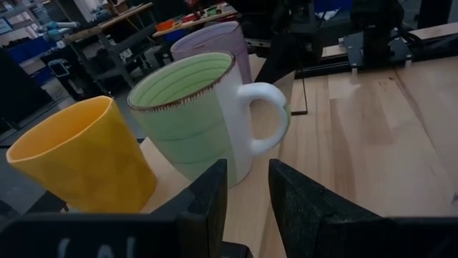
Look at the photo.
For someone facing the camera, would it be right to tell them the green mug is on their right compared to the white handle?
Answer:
yes
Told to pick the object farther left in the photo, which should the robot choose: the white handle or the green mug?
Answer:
the green mug
